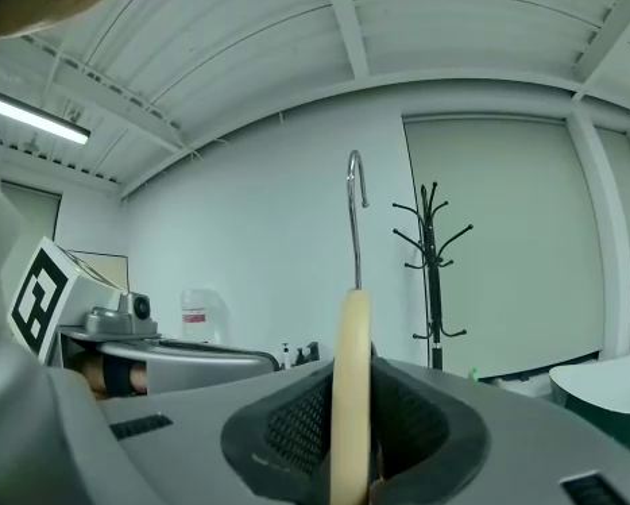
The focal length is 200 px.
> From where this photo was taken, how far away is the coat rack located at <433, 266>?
approx. 80.7 cm
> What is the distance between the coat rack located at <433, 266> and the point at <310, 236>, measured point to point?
approx. 81.3 cm
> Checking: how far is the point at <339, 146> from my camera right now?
approx. 135.6 cm
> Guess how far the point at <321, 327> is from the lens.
approx. 129.7 cm
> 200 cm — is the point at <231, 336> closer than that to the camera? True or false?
true
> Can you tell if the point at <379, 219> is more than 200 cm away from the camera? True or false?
false
